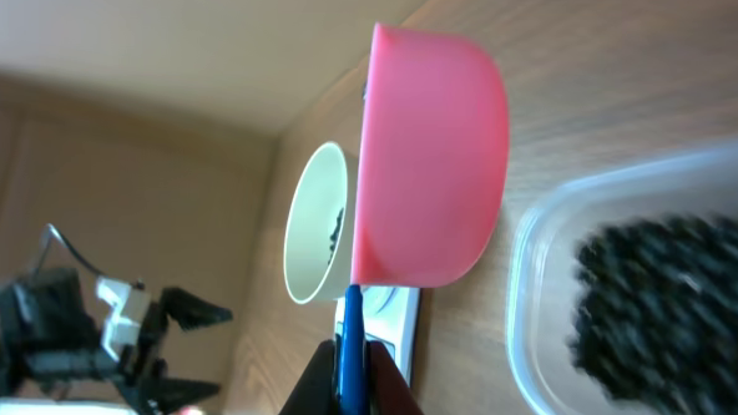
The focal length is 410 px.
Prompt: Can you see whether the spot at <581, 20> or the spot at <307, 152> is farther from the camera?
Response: The spot at <307, 152>.

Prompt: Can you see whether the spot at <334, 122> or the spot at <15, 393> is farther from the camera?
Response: The spot at <334, 122>.

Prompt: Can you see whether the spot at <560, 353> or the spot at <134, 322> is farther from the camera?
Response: The spot at <134, 322>.

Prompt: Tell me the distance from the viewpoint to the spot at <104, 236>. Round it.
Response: 0.98 m.

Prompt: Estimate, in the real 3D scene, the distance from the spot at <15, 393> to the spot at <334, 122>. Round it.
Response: 0.57 m.

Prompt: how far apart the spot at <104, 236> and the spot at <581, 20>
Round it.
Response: 1.09 m.

